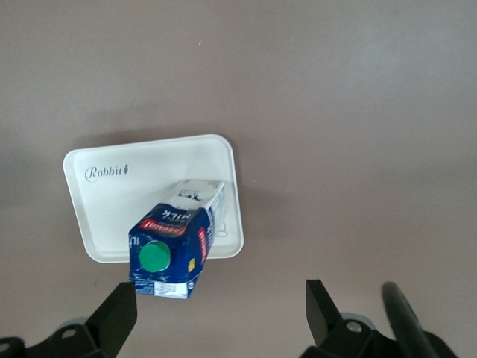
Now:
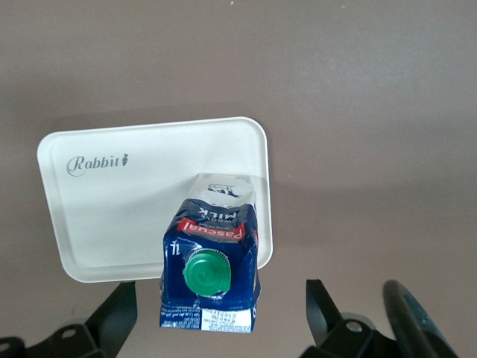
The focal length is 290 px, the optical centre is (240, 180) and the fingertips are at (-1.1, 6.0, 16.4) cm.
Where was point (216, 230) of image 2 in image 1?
[169, 228]
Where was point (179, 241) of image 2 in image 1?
[139, 235]
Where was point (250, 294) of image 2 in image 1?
[185, 273]
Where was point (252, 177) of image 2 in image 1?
[223, 182]
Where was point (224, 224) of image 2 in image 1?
[178, 222]
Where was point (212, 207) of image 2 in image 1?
[175, 209]
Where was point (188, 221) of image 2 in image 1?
[150, 221]
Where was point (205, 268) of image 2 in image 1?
[152, 254]
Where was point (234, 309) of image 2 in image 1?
[174, 282]
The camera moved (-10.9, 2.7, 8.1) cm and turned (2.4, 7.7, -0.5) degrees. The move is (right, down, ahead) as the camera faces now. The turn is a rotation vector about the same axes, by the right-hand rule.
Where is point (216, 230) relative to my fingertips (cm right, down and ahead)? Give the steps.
In image 1: (169, 228)
Lens distortion: small
Corrected for the turn = (169, 228) rotated by (-2.4, -7.7, 0.5) degrees = (125, 242)
Shift in x = 125 - 216 = -91 px
Pixels from centre = 125 - 240 = -115 px
Depth = (focal length × move right - pixels from centre × move ahead) / shift = (290 × (-10.9) - (-115) × 8.1) / (-91) = (-3161 - (-931.5)) / (-91) = -2229.5 / (-91) = 24.5 cm
Right of the camera = (x - centre x) × depth / focal length = (216 - 240) × 24.5 / 290 = -2.0 cm
Down from the camera = (y - centre y) × depth / focal length = (230 - 180) × 24.5 / 290 = 4.2 cm
Offset = (right, down, depth) - fingertips = (-2.0, 4.2, 24.5) - (-1.1, 6.0, 16.4) = (-0.9, -1.8, 8.1) cm
If I closed now, would that point be between the fingertips? no
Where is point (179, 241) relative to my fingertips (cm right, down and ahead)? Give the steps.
In image 1: (139, 235)
Lens distortion: small
Corrected for the turn = (139, 235) rotated by (-2.4, -7.7, 0.5) degrees = (91, 250)
Shift in x = 91 - 179 = -88 px
Pixels from centre = 91 - 240 = -149 px
Depth = (focal length × move right - pixels from centre × move ahead) / shift = (290 × (-10.9) - (-149) × 8.1) / (-88) = (-3161 - (-1206.9)) / (-88) = -1954.1 / (-88) = 22.2 cm
Right of the camera = (x - centre x) × depth / focal length = (179 - 240) × 22.2 / 290 = -4.7 cm
Down from the camera = (y - centre y) × depth / focal length = (241 - 180) × 22.2 / 290 = 4.7 cm
Offset = (right, down, depth) - fingertips = (-4.7, 4.7, 22.2) - (-1.1, 6.0, 16.4) = (-3.6, -1.3, 5.8) cm
If I closed now, would that point be between the fingertips? no
